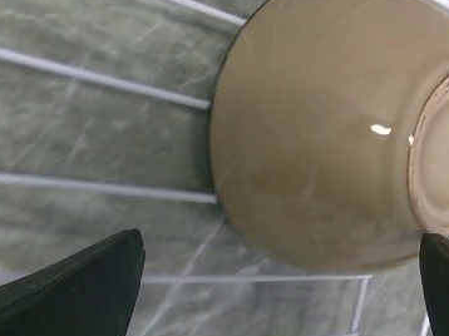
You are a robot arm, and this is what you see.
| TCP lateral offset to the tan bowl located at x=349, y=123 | right 2.0 cm |
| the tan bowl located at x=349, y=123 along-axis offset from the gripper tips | 2.0 cm |
